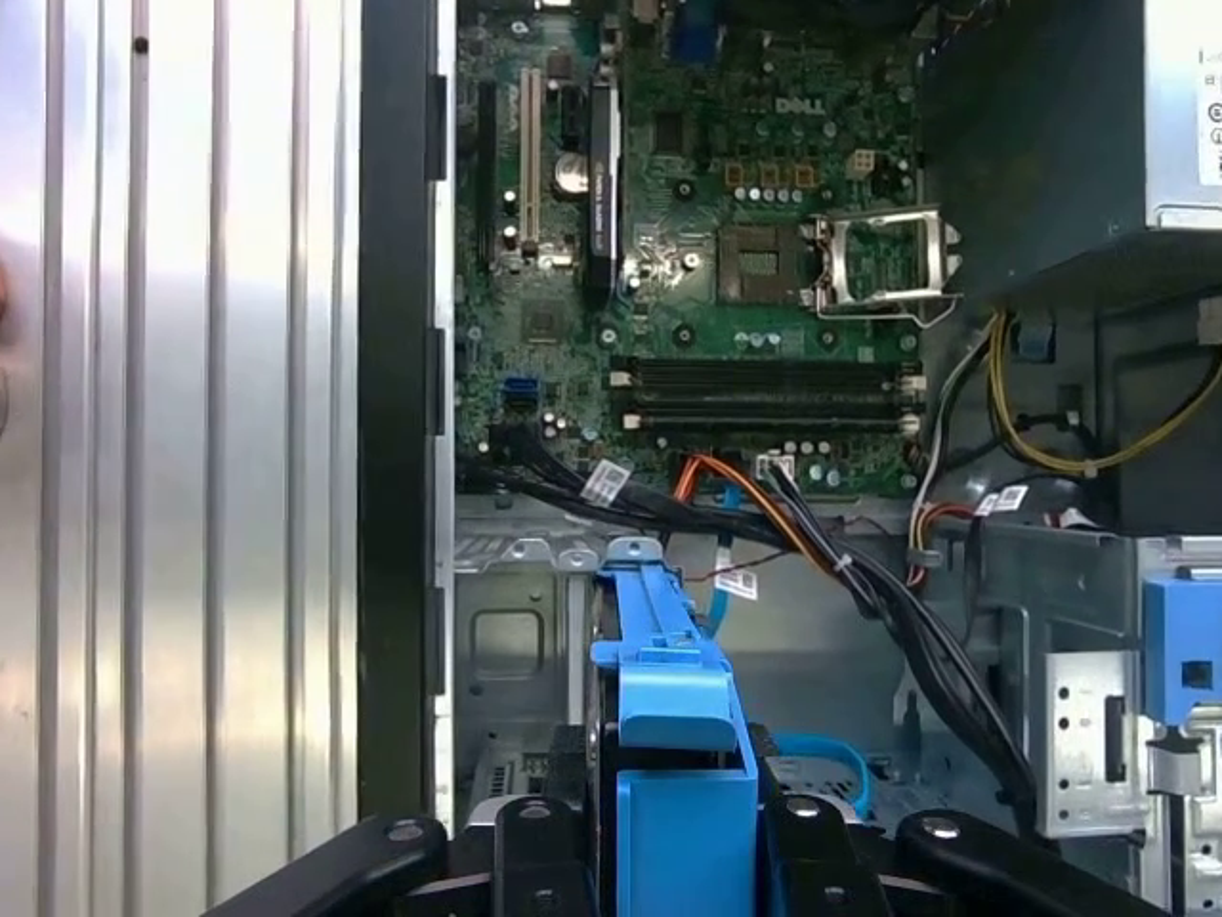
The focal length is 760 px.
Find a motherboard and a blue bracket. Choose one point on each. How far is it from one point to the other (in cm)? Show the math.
Motherboard: at (659, 161), depth: about 38.5 cm
Blue bracket: at (1180, 667), depth: about 24.2 cm
Difference in the image plane: about 27.2 cm
Depth difference = 38.5 - 24.2 = 14.3 cm
Total distance = sqrt(difference in the image plane^2 + depth difference^2) = sqrt(27.2^2 + 14.3^2) = 30.7 cm
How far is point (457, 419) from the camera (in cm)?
37.2
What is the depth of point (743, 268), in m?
0.387
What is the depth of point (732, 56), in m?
0.389
